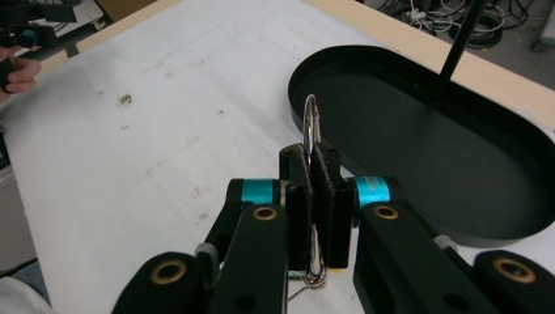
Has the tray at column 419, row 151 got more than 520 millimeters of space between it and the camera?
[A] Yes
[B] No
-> [B]
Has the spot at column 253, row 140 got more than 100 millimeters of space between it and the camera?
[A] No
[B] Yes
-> [B]
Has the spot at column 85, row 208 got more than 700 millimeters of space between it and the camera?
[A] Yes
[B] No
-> [B]
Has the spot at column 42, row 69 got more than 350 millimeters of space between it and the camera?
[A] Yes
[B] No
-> [A]
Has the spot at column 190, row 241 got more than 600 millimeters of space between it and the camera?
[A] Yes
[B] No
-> [B]
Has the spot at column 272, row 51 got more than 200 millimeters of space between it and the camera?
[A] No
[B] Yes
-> [B]
